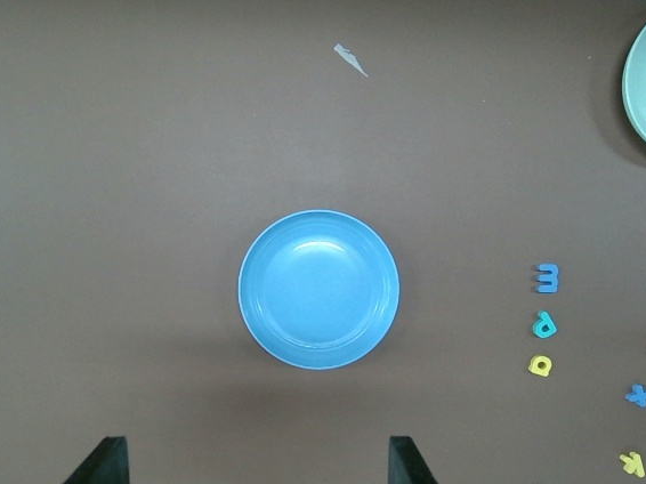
| the blue plate at (x=319, y=288) forward offset from the fingertips along the tool axis | 39.9cm |
| Wrist image vertical direction from the gripper axis for the blue plate at (x=319, y=288) | Up |
| the blue plate at (x=319, y=288) horizontal offset from tool tip | Right by 4.9cm |
